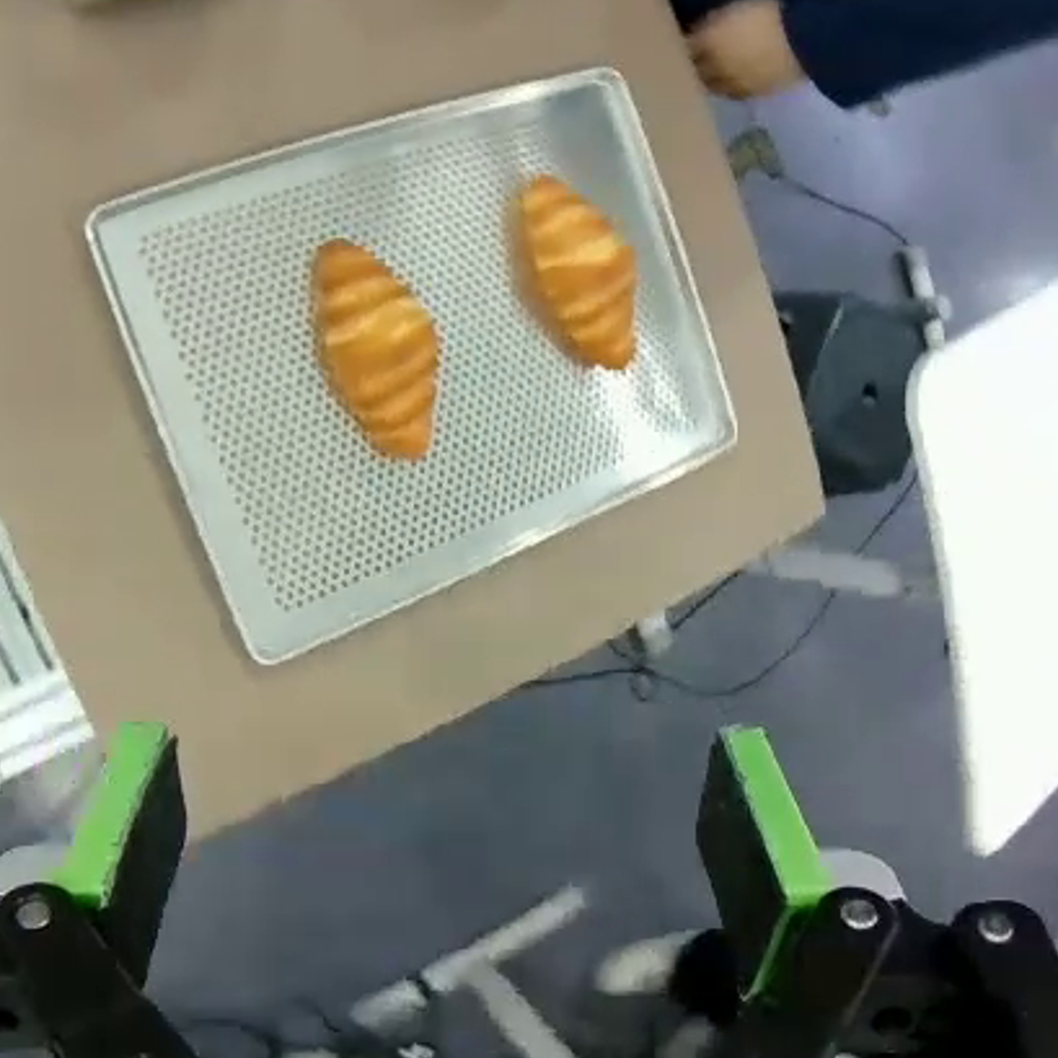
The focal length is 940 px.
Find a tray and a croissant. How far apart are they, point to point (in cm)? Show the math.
Tray: pixel (324, 531), depth ~ 59.9 cm
Croissant: pixel (376, 334), depth ~ 56.0 cm
Offset across the image ~ 12.7 cm
Depth offset = 59.9 - 56.0 = 3.9 cm
Distance = sqrt(offset across the image**2 + depth offset**2) = sqrt(12.7**2 + 3.9**2) = 13.3 cm
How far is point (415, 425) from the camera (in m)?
0.586
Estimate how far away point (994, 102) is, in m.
2.142
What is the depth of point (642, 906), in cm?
183.0
